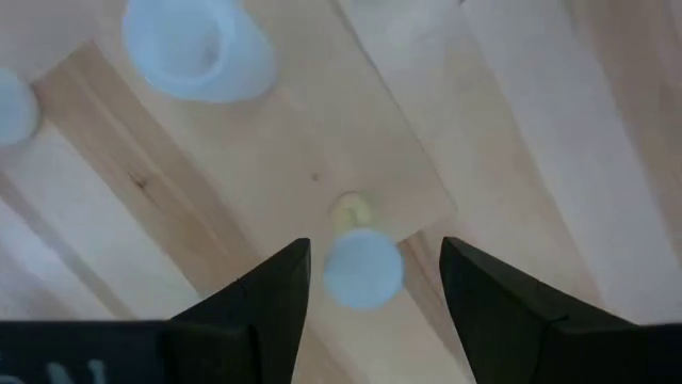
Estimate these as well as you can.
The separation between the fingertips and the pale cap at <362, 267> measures 0.6 cm.
